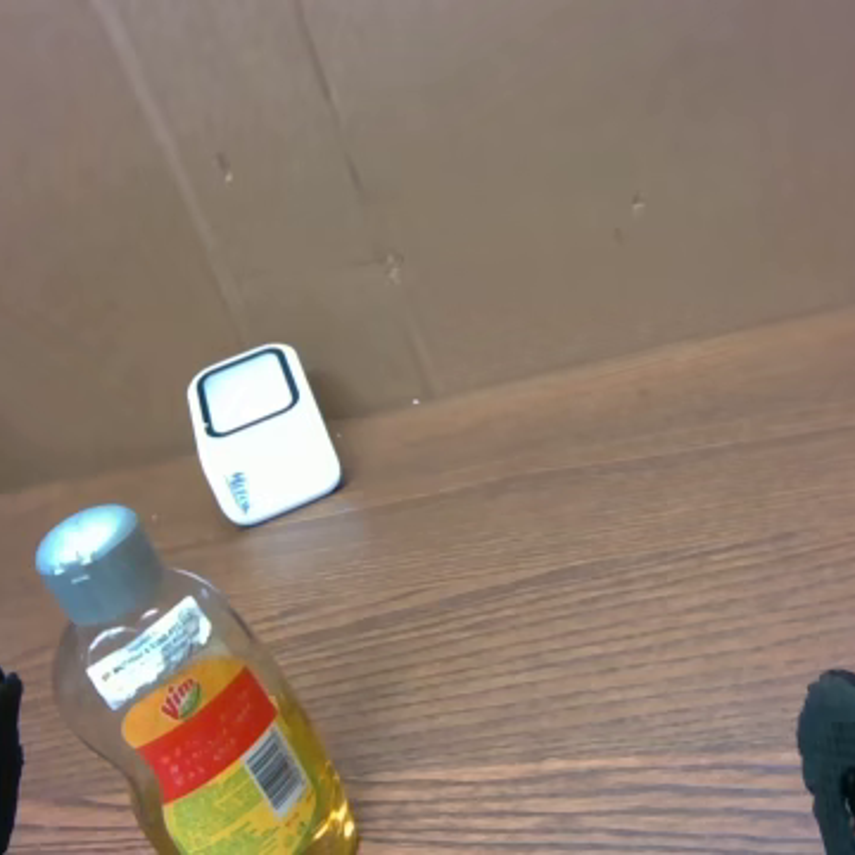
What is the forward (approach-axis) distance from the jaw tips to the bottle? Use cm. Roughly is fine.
10
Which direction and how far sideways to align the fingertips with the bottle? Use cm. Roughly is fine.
8 left
